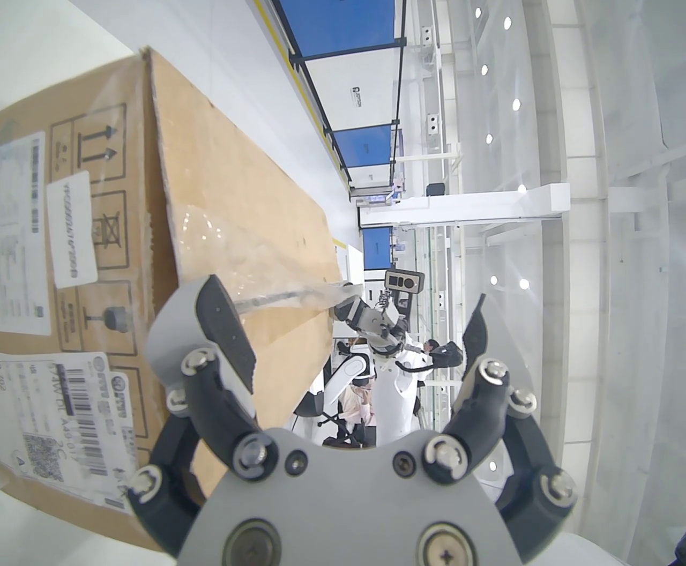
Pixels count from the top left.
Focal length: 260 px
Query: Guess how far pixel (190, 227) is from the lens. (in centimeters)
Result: 11.1
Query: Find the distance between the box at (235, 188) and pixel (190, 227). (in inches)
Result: 2.2
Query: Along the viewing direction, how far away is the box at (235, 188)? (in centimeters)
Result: 15.5
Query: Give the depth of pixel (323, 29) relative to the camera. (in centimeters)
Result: 213.0
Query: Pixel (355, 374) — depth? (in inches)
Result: 79.1
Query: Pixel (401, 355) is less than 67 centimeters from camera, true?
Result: yes
